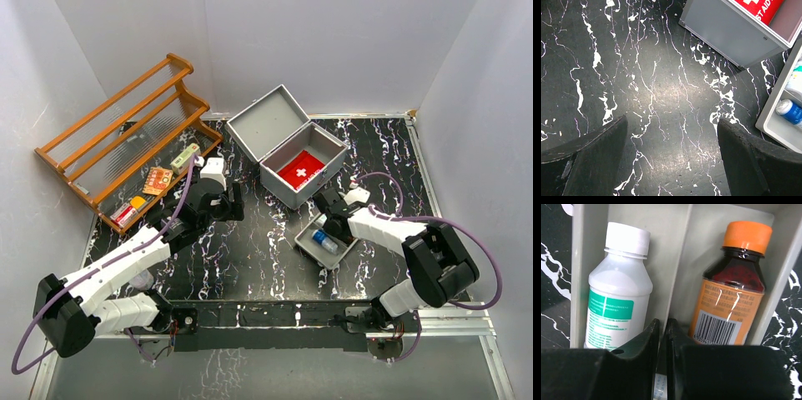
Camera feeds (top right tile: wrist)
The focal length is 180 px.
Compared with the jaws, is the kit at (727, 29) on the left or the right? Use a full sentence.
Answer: In this image, the kit at (727, 29) sits on the gripper's right.
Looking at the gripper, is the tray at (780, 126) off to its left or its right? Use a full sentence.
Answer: From the hand's current position, the tray at (780, 126) is to the right.
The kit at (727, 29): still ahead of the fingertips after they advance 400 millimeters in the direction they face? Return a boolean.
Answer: False
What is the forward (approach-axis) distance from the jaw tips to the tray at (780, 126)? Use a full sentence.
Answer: The approach depth from the fingertips to the tray at (780, 126) is about 107 millimeters.
